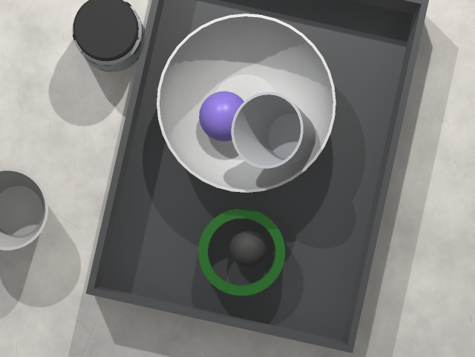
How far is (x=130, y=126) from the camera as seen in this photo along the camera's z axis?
1.588 m

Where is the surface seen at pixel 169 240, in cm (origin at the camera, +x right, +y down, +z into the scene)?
(-7.8, 7.1, 164.6)

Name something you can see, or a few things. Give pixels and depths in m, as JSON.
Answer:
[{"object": "ball", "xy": [219, 114], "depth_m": 1.593}, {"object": "cup", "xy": [272, 131], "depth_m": 1.616}]

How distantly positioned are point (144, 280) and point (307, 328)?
7.69 inches

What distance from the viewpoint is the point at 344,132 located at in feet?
5.420

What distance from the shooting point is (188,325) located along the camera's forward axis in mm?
1644

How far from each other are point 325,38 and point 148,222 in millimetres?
294

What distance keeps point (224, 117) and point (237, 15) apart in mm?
113

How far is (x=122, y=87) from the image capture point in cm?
165.7

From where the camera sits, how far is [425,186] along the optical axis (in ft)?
5.422

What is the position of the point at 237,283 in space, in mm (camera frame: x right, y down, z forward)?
(0, 121, 1644)

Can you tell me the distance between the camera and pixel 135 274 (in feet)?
5.393

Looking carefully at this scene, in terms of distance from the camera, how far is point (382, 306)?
5.401 feet

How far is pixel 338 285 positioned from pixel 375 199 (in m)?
0.111

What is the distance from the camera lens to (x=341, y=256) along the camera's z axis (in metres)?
1.646
